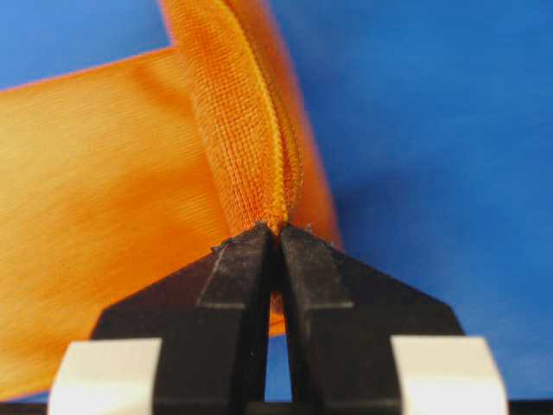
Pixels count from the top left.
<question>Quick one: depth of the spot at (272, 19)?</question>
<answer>In camera coordinates, the spot at (272, 19) has a depth of 28.0 centimeters.</answer>
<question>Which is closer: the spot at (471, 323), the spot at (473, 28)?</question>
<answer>Weighing the spot at (471, 323) against the spot at (473, 28) for camera distance, the nearer is the spot at (471, 323).</answer>
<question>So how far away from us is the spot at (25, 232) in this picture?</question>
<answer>Seen from the camera, the spot at (25, 232) lies at a depth of 24.1 centimeters.</answer>
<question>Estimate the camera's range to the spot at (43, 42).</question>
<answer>Seen from the camera, the spot at (43, 42) lies at a depth of 27.3 centimeters.</answer>
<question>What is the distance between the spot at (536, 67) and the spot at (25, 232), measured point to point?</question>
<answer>The distance from the spot at (536, 67) to the spot at (25, 232) is 24.5 centimeters.</answer>
